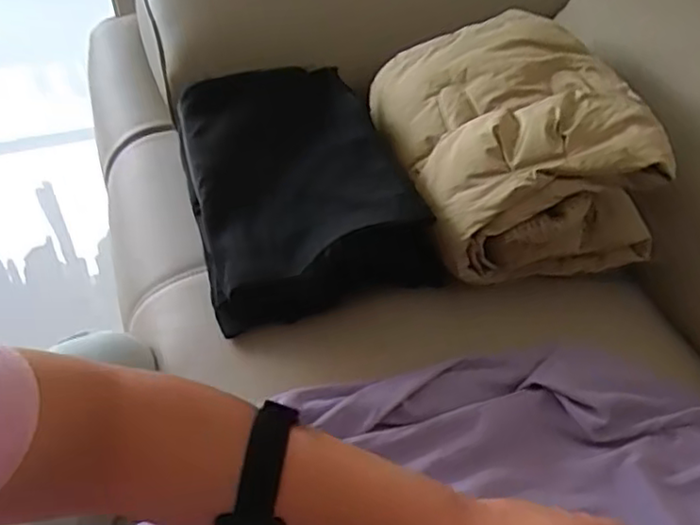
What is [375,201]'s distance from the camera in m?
0.593

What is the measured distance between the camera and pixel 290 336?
610 millimetres

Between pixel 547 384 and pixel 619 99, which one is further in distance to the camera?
pixel 619 99

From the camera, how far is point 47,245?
2.454m

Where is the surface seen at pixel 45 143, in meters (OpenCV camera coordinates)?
(-1.248, -0.490, 2.675)

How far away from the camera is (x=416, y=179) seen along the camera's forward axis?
25.66 inches

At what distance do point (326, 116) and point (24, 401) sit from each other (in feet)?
1.527

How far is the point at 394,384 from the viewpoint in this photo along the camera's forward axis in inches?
21.17

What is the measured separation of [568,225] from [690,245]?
15.3cm

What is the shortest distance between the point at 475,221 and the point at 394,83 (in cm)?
23.5

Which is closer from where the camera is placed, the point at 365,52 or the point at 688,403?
the point at 688,403

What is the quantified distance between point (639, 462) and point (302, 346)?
0.996ft

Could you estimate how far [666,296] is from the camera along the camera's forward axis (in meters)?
0.683

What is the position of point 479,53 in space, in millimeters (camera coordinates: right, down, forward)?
(139, -223, 698)

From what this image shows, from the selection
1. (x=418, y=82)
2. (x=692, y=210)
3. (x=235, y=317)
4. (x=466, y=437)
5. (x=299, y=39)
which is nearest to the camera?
(x=466, y=437)

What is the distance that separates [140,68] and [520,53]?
507mm

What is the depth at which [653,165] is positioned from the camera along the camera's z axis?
0.568 m

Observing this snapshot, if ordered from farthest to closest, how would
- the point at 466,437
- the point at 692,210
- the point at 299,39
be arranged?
the point at 299,39
the point at 692,210
the point at 466,437

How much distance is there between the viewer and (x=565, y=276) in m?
0.684

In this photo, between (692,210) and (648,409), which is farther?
(692,210)

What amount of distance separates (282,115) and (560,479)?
16.82 inches

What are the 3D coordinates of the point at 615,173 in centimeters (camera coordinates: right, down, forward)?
(23.4, -7.8, 57.4)

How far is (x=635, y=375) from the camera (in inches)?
22.96
